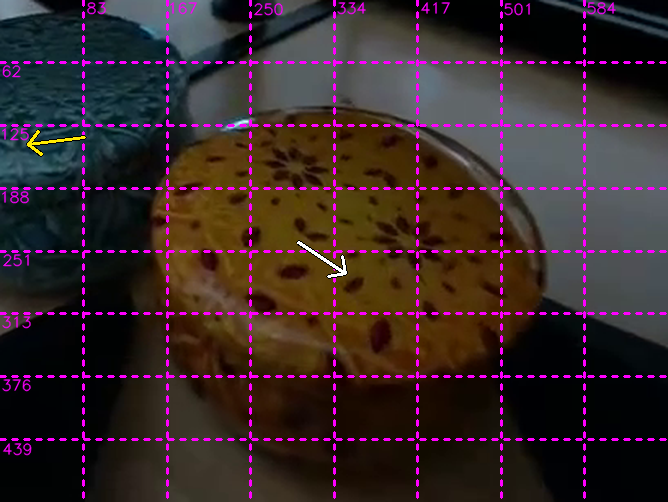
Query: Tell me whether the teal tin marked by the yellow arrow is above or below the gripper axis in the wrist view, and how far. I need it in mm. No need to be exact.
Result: up by 33 millimeters
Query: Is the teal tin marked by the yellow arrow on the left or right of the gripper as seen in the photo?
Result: left
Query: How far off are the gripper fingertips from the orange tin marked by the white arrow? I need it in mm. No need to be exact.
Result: 32 millimeters
